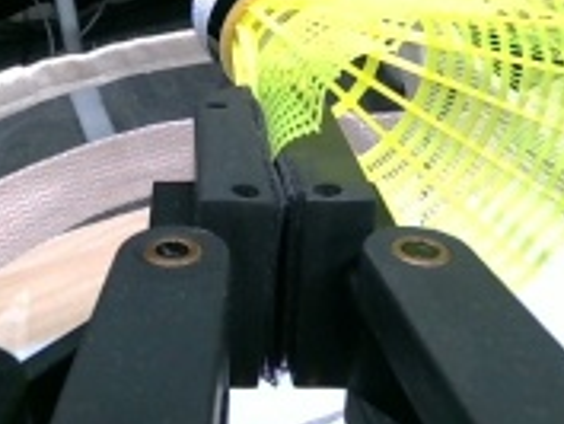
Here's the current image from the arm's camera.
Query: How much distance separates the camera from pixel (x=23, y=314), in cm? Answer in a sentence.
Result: Pixel (x=23, y=314) lies at roughly 38.3 centimeters from the camera.
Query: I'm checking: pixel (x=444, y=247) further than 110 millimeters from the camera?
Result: Nope
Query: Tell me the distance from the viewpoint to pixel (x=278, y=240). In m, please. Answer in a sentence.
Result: From the viewpoint of this photo, pixel (x=278, y=240) is 0.088 meters away.
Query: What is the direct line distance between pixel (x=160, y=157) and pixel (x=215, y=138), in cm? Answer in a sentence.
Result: As the crow flies, pixel (x=160, y=157) to pixel (x=215, y=138) is 13.4 centimeters.
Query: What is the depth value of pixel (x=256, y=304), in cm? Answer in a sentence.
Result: The range from the camera to pixel (x=256, y=304) is 8.7 centimeters.
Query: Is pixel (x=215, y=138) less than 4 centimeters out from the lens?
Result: Nope
